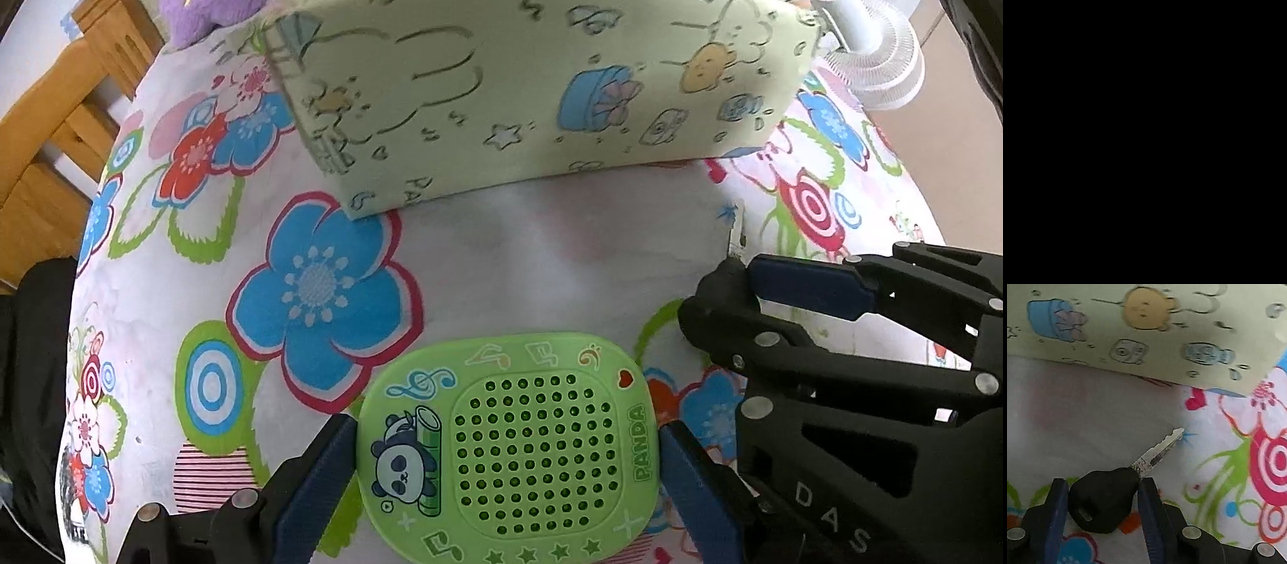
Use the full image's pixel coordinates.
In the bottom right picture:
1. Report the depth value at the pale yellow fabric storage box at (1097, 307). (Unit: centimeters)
8.9 cm
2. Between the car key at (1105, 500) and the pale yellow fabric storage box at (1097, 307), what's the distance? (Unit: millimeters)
87 mm
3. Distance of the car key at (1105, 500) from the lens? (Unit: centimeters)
11.6 cm
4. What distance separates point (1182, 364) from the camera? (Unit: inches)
4.8 in
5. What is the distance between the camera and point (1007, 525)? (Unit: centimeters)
11.4 cm
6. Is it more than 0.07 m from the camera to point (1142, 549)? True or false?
true
